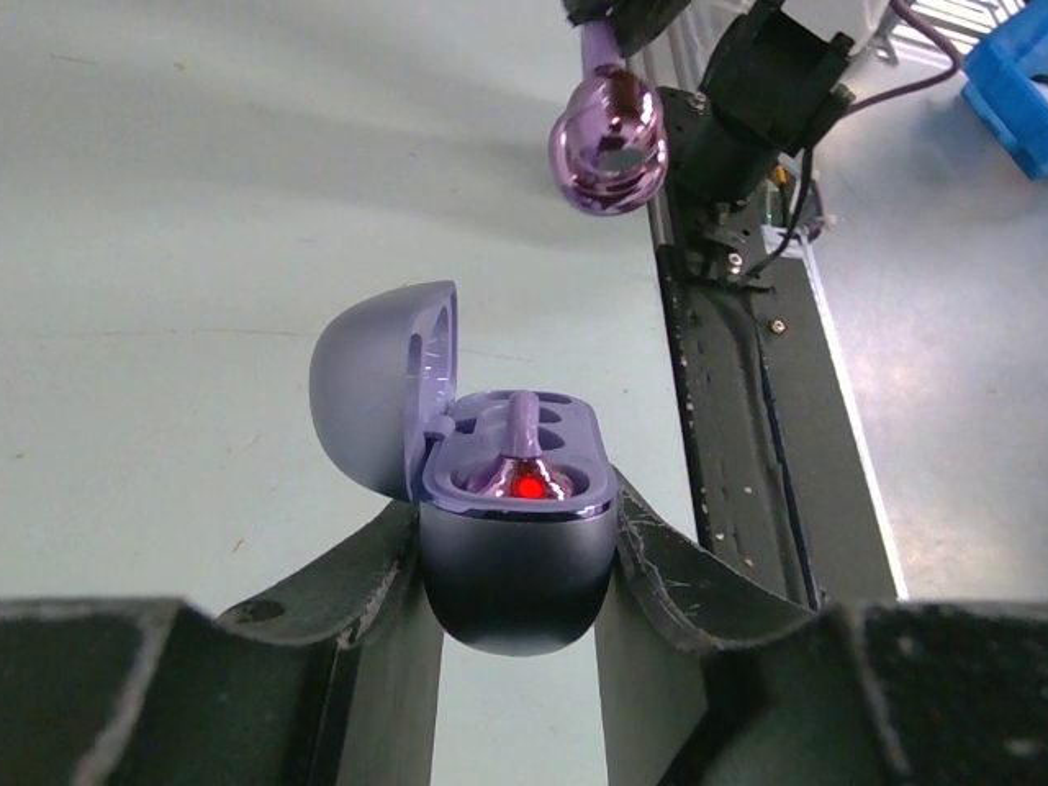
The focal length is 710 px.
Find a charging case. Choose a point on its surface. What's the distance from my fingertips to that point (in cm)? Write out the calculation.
Where the fingertips would meet: at (524, 484), depth ~ 14.9 cm
Charging case: at (514, 552), depth ~ 8.9 cm
Forward = object depth - fingertip depth = 8.9 - 14.9 = -6.0 cm
Right of the fingertips ~ -0.1 cm
Down from the fingertips ~ 0.1 cm
Total distance = sqrt(forward**2 + right**2 + down**2) = sqrt((-6.0)**2 + (-0.1)**2 + 0.1**2) = 6.0 cm
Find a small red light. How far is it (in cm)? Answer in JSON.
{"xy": [529, 490], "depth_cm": 9.2}
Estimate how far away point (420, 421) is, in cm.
9.4
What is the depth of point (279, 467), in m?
0.353
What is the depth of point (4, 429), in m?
0.326
